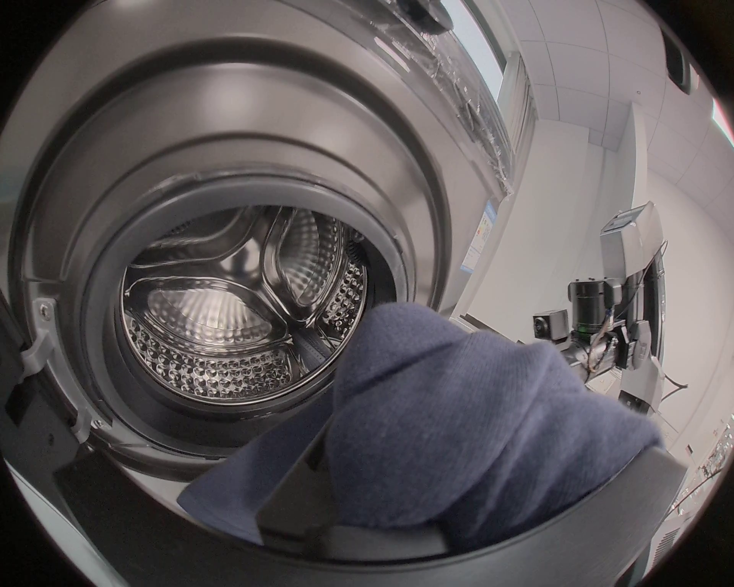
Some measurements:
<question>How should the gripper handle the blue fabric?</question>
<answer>Keep a firm hold on a bunched part so it doesn't slip or trail and snag on the door.</answer>
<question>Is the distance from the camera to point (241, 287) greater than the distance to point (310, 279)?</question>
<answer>no</answer>
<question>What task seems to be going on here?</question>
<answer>Loading or unloading a washing machine</answer>
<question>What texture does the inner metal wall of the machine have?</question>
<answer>Raised, dimpled bumps</answer>
